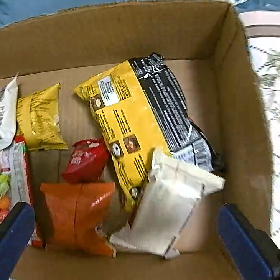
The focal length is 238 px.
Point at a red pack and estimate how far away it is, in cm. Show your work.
Location: (87, 160)
Edge pixels: (78, 183), (96, 138)
Apparent size = √((96 - 78)² + (183 - 138)²) = 48 px
Actual size ≈ 5.0 cm
Depth = focal length · actual size / apparent size = 238 · 5.0 / 48 = 24.8 cm
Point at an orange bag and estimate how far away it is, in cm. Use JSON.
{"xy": [75, 216], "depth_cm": 21.5}
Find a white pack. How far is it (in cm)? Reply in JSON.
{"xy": [169, 208], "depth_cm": 19.5}
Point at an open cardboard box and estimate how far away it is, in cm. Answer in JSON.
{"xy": [96, 32], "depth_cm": 22.3}
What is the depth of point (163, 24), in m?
0.209
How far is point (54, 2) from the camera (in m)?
0.655
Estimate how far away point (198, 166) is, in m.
0.216
